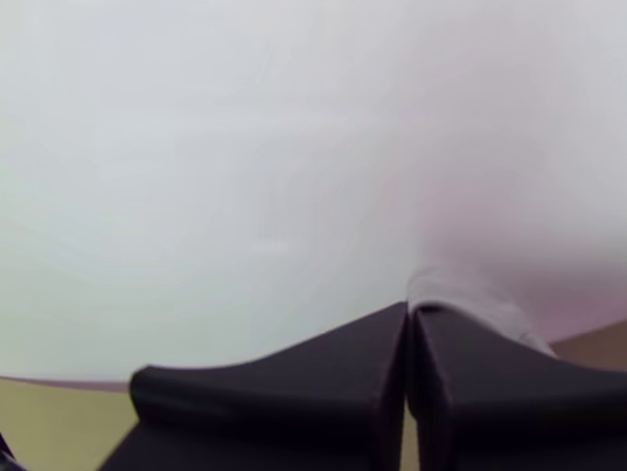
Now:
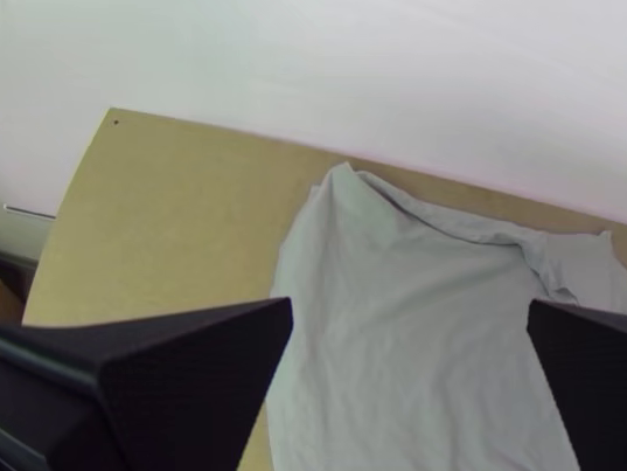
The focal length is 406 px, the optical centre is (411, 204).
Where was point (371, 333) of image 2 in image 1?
out of view
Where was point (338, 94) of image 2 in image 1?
[218, 336]
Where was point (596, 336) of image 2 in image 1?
on the gripper
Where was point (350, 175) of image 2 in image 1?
hidden
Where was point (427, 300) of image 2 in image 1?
out of view
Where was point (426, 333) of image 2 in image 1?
out of view
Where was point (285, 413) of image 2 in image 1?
out of view
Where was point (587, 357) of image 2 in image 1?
on the gripper
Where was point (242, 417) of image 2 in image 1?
on the gripper
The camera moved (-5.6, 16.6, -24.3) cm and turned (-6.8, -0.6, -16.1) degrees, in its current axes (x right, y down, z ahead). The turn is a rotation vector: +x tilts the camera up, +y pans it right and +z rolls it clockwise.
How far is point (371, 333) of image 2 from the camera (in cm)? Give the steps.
In image 1: out of view, so can't triangulate
Estimated depth ≈ 44.2 cm
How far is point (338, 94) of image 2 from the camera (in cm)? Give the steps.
In image 1: (218, 336)
Lens distortion: too large to triangulate
Estimated depth ≈ 50.6 cm
